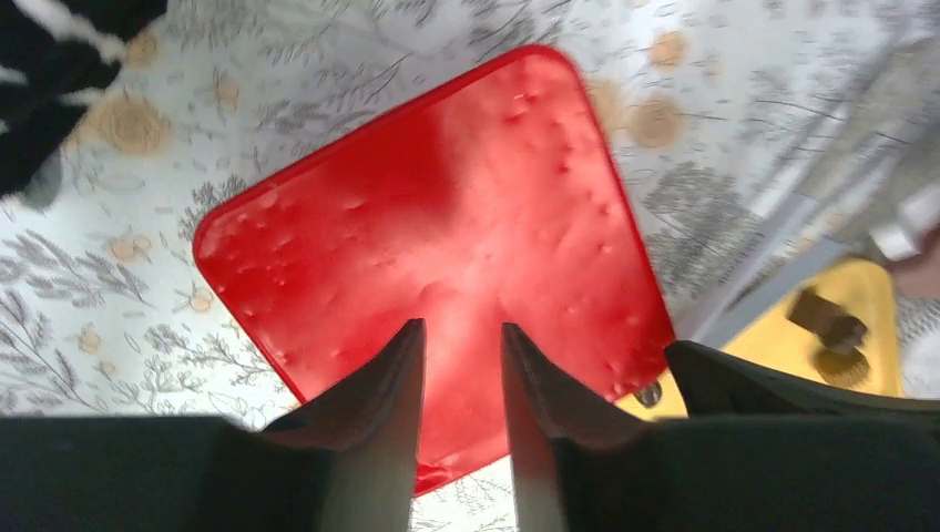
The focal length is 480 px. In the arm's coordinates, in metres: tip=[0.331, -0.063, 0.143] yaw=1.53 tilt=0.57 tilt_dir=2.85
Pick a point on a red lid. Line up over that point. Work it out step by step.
Red lid: pixel (451, 221)
Spot straight below the gripper: (442, 263)
Offset right in the image ≈ 0.004 m
Offset up in the image ≈ 0.019 m
Image right, in the arm's axes = (cos(yaw), sin(yaw)) = (cos(1.53), sin(1.53)) = (0.041, 0.999)
Image up, in the arm's axes = (-sin(yaw), cos(yaw)) = (-0.999, 0.041)
Move = offset right × image right + offset up × image up = 0.004 × (0.041, 0.999) + 0.019 × (-0.999, 0.041) = (-0.019, 0.005) m
New position = tip + move = (0.331, -0.063) + (-0.019, 0.005) = (0.312, -0.058) m
Length of the move = √((-0.019)² + 0.005²) = 0.01965 m
Lined up already (within 0.02 m)? 0.01965 < 0.02, so yes
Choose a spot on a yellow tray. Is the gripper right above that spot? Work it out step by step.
Yellow tray: pixel (775, 344)
Spot straight below the gripper: (442, 263)
Offset right in the image ≈ 0.241 m
Offset up in the image ≈ -0.090 m
Image right, in the arm's axes = (cos(yaw), sin(yaw)) = (cos(1.53), sin(1.53)) = (0.041, 0.999)
Image up, in the arm's axes = (-sin(yaw), cos(yaw)) = (-0.999, 0.041)
Move = offset right × image right + offset up × image up = 0.241 × (0.041, 0.999) + (-0.090) × (-0.999, 0.041) = (0.100, 0.237) m
New position = tip + move = (0.331, -0.063) + (0.100, 0.237) = (0.431, 0.174) m
Length of the move = √(0.100² + 0.237²) = 0.257 m
Lined up (within 0.02 m)? 0.257 ≥ 0.02, so no
